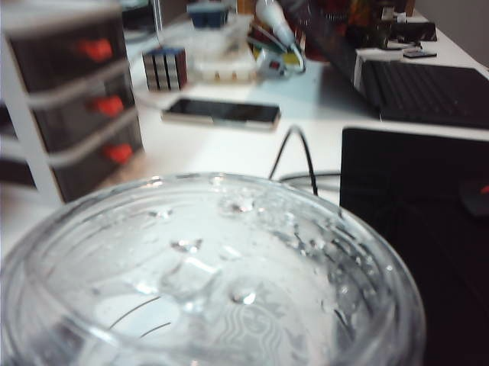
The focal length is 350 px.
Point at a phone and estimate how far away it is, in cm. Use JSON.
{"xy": [199, 110], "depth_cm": 49.8}
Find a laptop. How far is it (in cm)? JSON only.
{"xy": [430, 94], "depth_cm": 55.9}
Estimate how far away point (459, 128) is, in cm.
47.4
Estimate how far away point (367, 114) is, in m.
0.519
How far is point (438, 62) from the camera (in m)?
0.778
